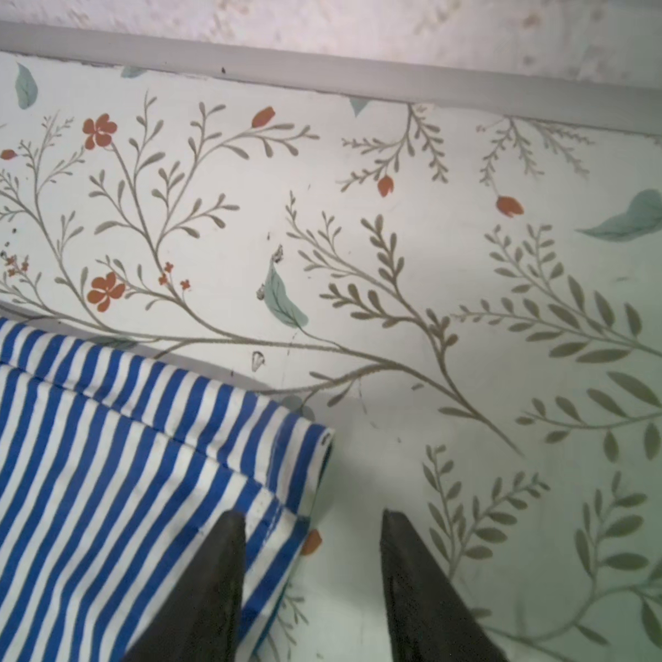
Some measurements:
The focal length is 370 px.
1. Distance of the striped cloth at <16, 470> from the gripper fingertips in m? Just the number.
0.122
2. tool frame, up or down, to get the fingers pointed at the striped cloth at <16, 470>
down
